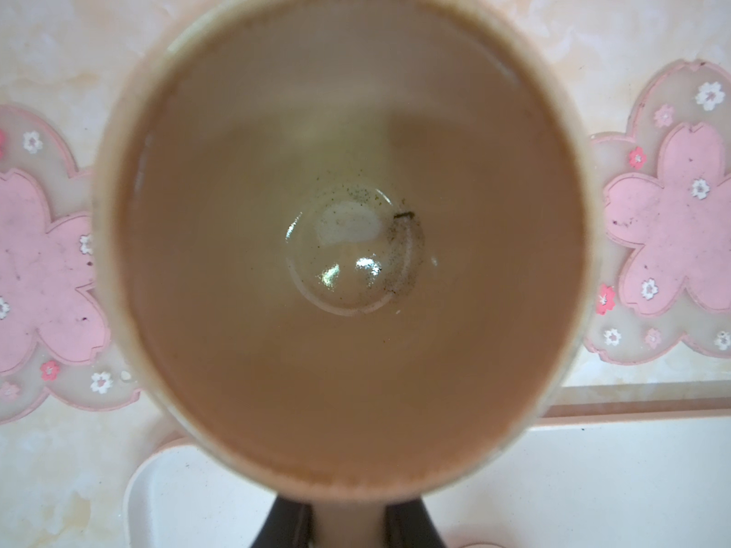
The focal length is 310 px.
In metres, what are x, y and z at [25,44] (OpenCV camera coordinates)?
(-0.170, -0.107, 0.141)

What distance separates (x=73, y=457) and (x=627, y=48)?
364mm

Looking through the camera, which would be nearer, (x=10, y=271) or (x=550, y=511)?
(x=10, y=271)

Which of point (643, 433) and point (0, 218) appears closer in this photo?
point (0, 218)

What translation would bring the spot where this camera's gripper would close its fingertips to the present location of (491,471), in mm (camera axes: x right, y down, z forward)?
(78, 56, 88)

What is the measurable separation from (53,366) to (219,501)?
11.3 centimetres

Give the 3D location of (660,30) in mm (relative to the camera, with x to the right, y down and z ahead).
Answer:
(156, -121, 171)

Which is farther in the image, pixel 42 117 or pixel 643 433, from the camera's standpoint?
pixel 643 433

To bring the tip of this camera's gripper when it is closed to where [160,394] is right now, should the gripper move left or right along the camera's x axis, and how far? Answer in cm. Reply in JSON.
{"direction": "left", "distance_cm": 2.8}

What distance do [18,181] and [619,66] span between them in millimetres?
318

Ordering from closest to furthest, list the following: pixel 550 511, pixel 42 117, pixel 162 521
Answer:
1. pixel 42 117
2. pixel 162 521
3. pixel 550 511

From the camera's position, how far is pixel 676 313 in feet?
0.607

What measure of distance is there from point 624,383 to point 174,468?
25.8cm

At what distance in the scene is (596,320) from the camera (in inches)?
7.14

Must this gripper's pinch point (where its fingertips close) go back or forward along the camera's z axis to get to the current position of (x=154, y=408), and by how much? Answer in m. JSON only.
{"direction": "forward", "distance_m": 0.069}

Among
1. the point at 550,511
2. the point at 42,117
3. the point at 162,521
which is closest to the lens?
the point at 42,117

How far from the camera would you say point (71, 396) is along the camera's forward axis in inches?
6.20

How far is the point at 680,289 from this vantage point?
0.183 m

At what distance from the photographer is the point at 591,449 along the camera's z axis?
0.187 meters

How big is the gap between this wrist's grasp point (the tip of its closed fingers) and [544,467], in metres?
0.152

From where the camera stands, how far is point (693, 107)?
0.573 ft

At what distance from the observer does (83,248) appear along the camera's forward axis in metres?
0.151

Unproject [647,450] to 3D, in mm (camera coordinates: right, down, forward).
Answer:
(162, 95, 190)

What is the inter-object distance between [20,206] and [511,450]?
29.1 centimetres

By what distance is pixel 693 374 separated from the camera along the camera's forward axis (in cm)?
19.1

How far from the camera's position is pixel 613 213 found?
176 millimetres

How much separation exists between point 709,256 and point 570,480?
14.1 centimetres
